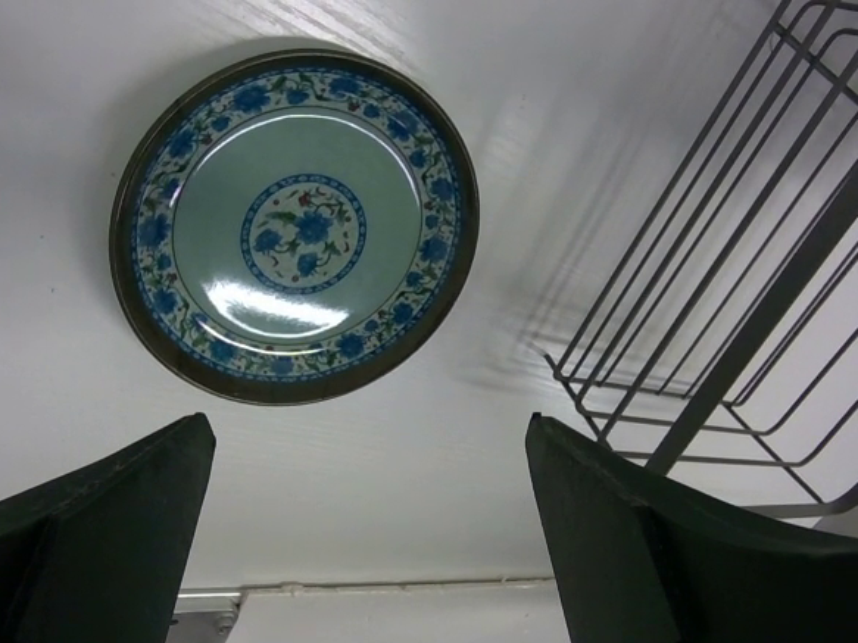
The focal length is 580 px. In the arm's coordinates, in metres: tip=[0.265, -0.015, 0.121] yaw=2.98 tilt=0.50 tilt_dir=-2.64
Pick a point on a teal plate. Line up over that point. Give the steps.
Teal plate: at (293, 236)
Going straight down, the gripper lands at: (263, 258)
Error right in the picture ≈ 0.014 m
Error up in the picture ≈ 0.007 m
Picture right, in the arm's axes = (cos(yaw), sin(yaw)) = (cos(2.98), sin(2.98)) = (-0.987, 0.161)
Picture up, in the arm's axes = (-sin(yaw), cos(yaw)) = (-0.161, -0.987)
Move = error right · picture right + error up · picture up = 0.014 · (-0.987, 0.161) + 0.007 · (-0.161, -0.987) = (-0.015, -0.005) m
Goal = tip + move = (0.265, -0.015) + (-0.015, -0.005) = (0.250, -0.020) m
Length of the move = √((-0.015)² + (-0.005)²) = 0.016 m
Lined up to begin with (within 0.02 m)? 0.016 < 0.02, so yes
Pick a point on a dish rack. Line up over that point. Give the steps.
Dish rack: at (729, 300)
Going straight down, the gripper lands at: (263, 258)
Error right in the picture ≈ 0.306 m
Error up in the picture ≈ -0.084 m
Picture right, in the arm's axes = (cos(yaw), sin(yaw)) = (cos(2.98), sin(2.98)) = (-0.987, 0.161)
Picture up, in the arm's axes = (-sin(yaw), cos(yaw)) = (-0.161, -0.987)
Move = error right · picture right + error up · picture up = 0.306 · (-0.987, 0.161) + (-0.084) · (-0.161, -0.987) = (-0.288, 0.132) m
Goal = tip + move = (0.265, -0.015) + (-0.288, 0.132) = (-0.023, 0.117) m
Length of the move = √((-0.288)² + 0.132²) = 0.317 m
Lined up to begin with (within 0.02 m)? 0.317 ≥ 0.02, so no
